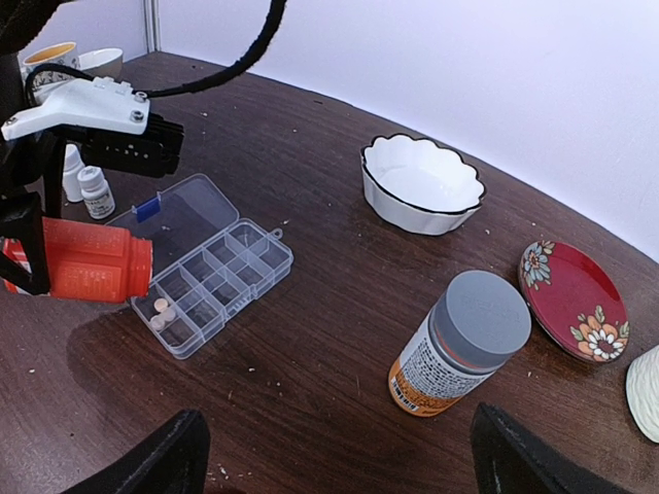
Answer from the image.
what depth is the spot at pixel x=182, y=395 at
210 millimeters

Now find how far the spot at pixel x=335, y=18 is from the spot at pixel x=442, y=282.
448 millimeters

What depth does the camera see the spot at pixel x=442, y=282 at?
314 millimeters

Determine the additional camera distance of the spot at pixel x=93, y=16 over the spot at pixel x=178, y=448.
438 millimeters

